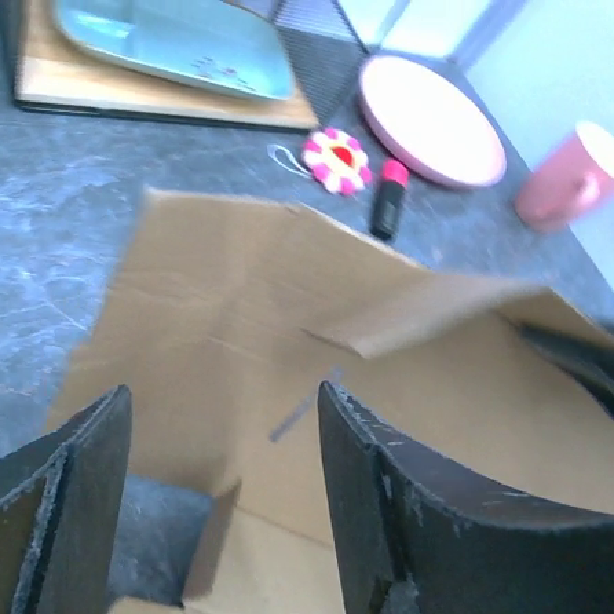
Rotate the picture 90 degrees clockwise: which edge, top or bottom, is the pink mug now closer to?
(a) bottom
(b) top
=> (a)
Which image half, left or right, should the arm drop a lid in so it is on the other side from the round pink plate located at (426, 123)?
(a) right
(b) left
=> (b)
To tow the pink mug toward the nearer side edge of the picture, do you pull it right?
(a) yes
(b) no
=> (a)
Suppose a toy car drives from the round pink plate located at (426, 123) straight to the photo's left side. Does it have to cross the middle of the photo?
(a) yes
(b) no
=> (a)
